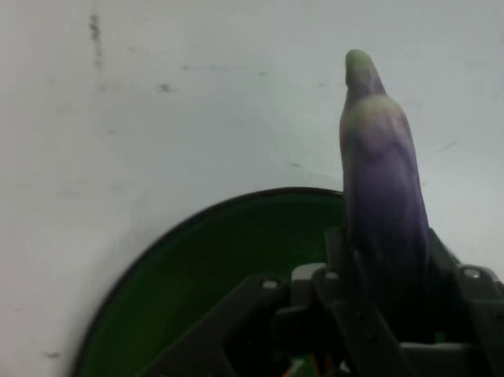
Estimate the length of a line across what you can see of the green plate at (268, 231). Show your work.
Actual span ≈ 15.3 cm
Opposite edges: (82, 345), (335, 191)
Span in pixels = √((335 − 82)² + (345 − 191)²) = 296 px
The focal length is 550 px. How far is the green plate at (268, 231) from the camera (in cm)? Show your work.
Distance from the camera = focal length × actual span / span in pixels = 550 × 15.3 / 296 = 28.4 cm
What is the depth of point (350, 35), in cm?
37.0
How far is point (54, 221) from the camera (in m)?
0.308
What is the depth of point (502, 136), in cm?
35.9
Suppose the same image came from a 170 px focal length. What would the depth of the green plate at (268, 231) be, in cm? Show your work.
Distance from the camera = focal length × actual span / span in pixels = 170 × 15.3 / 296 = 8.8 cm
